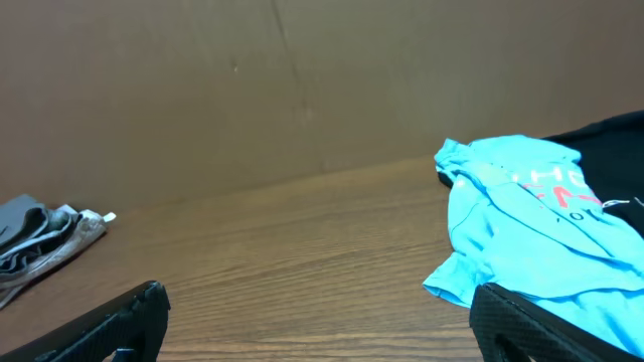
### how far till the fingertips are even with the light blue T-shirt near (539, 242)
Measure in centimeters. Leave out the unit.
16.9

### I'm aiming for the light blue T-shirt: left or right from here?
right

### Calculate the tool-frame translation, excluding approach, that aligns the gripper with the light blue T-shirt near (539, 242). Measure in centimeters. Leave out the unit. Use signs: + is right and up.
(19.6, -10.0)

